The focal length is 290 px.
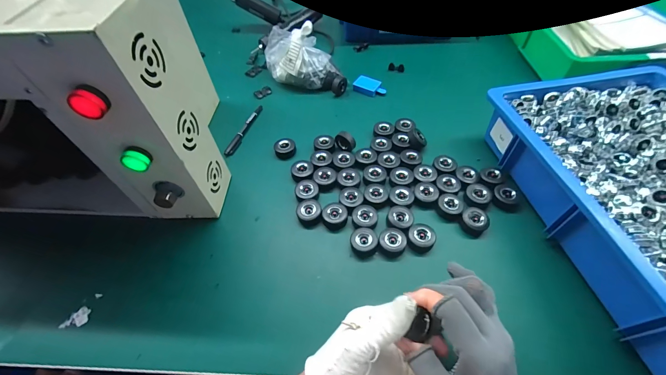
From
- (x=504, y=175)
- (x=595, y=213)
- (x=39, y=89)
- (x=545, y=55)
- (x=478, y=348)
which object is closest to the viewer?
(x=478, y=348)

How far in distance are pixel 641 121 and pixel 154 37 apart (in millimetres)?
634

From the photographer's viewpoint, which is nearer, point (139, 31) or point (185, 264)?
point (139, 31)

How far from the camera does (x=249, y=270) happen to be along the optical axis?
1.316 ft

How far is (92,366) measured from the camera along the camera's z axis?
1.081 feet

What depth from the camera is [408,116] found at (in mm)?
576

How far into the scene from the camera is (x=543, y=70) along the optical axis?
588 millimetres

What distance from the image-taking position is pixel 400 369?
11.70 inches

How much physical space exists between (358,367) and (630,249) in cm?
29.6

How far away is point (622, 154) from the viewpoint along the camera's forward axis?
403mm

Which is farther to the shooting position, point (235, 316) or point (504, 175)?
point (504, 175)

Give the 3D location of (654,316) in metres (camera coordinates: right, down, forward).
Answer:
(0.306, 0.123, 0.277)

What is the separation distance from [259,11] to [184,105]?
1.713 ft

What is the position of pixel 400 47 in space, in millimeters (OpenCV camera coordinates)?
(169, -351, 730)

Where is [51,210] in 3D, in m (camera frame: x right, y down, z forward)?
(-0.415, 0.035, 0.428)

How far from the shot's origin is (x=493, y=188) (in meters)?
0.440

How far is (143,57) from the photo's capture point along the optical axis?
0.276m

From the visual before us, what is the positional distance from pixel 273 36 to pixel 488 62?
483 mm

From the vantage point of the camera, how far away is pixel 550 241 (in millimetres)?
394

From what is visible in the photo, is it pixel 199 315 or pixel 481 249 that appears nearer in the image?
pixel 199 315

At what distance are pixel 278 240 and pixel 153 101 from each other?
0.774ft

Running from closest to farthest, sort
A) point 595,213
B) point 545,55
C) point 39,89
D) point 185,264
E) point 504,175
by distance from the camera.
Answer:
point 39,89 → point 595,213 → point 185,264 → point 504,175 → point 545,55

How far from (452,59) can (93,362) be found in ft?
2.692
